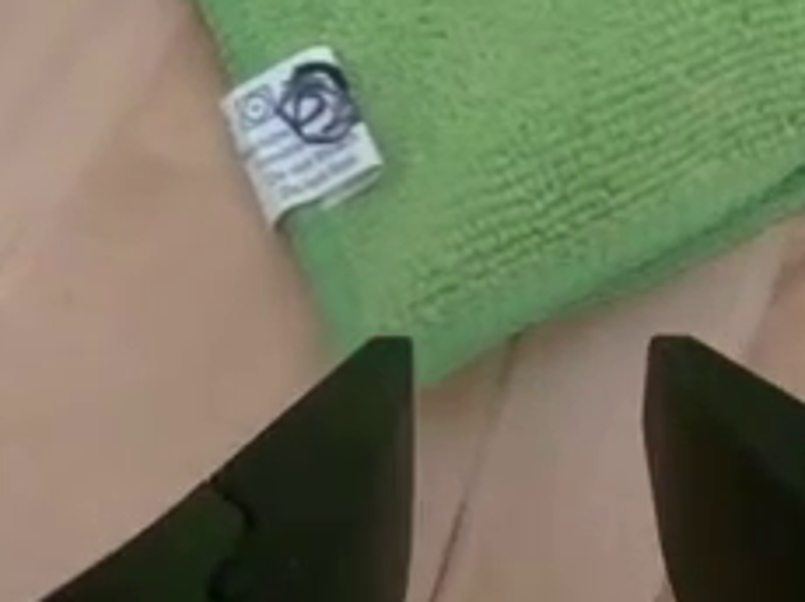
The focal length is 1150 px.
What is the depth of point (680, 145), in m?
0.16
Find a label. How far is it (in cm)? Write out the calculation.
Pixel: (302, 134)
Edge pixels: (275, 69), (331, 205)
Size in the image = √((331 - 275)² + (205 - 69)²) = 147 px
Physical size ≈ 2.0 cm
Depth = focal length × physical size / size in the image = 1150 × 2.0 / 147 = 15.6 cm
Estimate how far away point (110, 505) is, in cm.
14.0
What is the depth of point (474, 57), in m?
0.16
